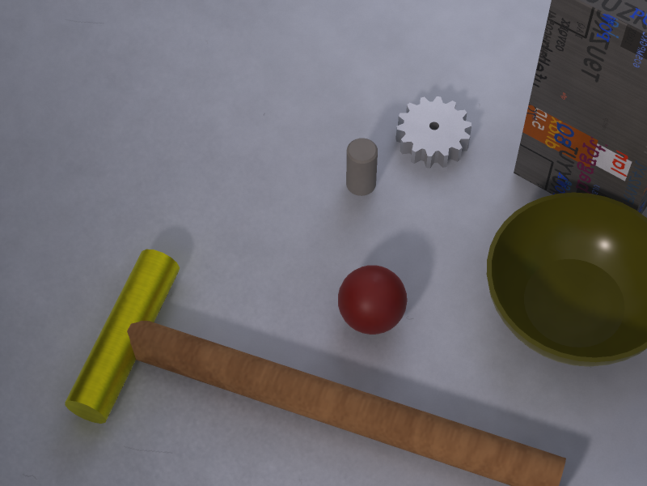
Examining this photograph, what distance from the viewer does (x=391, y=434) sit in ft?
2.368

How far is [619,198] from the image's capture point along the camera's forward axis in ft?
2.588

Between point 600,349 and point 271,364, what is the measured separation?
0.664 ft

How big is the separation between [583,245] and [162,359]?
277 mm

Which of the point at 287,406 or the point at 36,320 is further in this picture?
the point at 36,320

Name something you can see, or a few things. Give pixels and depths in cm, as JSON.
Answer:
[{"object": "gear", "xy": [433, 132], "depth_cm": 84.1}, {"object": "bowl", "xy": [572, 278], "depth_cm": 79.3}]

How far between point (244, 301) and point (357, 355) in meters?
0.081

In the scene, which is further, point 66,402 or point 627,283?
point 627,283

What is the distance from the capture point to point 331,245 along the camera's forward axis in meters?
0.812

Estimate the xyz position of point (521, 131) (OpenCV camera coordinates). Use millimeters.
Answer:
(137, -77, 858)

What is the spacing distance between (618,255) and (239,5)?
335mm

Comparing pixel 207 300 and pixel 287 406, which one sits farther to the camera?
pixel 207 300

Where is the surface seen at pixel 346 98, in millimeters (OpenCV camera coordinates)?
(16, -102, 874)

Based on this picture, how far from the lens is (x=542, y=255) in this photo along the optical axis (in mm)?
798

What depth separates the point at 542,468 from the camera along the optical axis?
0.705 metres

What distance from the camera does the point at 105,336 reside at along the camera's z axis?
29.56 inches

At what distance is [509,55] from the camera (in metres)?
0.893

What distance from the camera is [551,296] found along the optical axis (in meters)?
0.787
